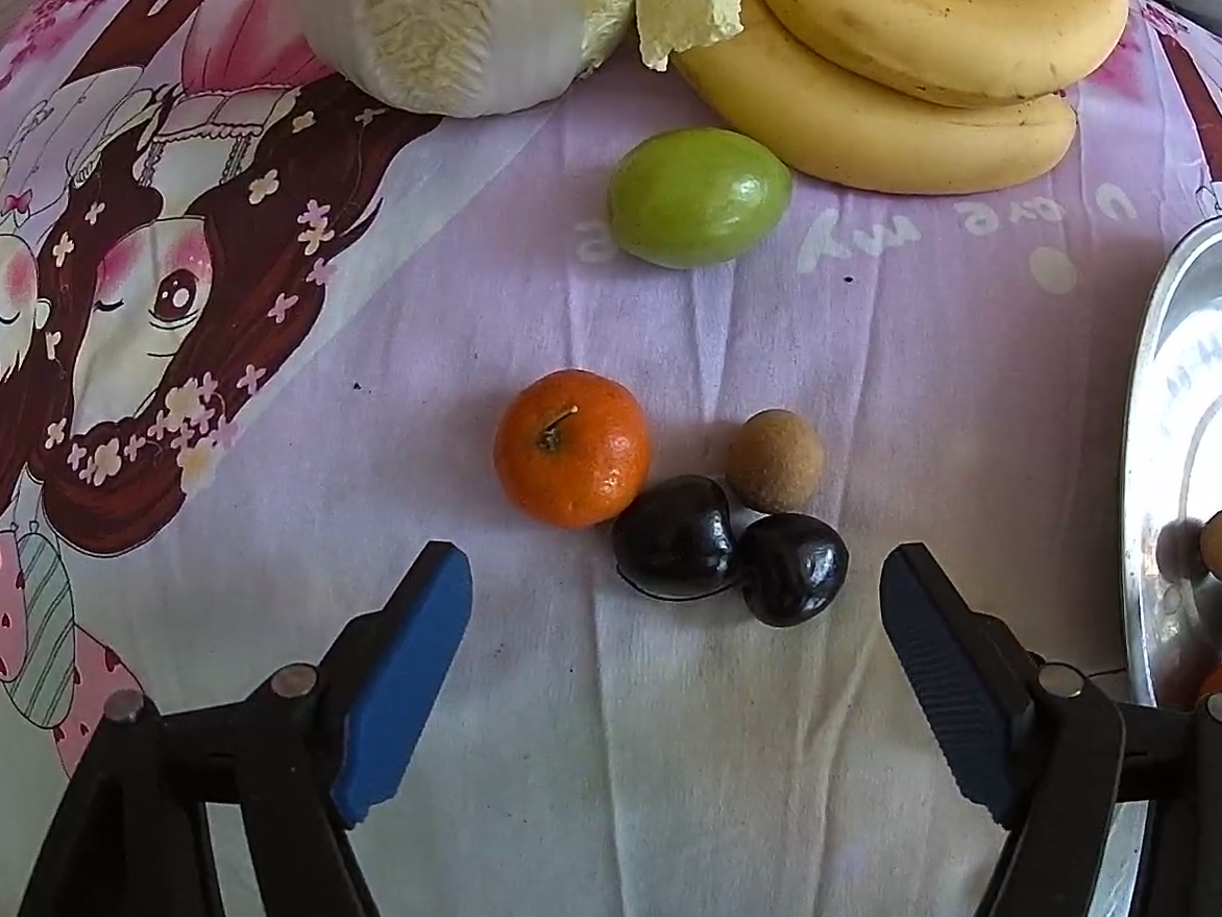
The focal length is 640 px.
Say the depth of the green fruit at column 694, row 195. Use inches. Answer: 6.2 in
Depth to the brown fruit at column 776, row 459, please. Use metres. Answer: 0.151 m
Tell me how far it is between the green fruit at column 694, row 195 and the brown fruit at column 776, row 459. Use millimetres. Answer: 69 mm
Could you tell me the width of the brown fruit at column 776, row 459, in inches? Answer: 0.9 in
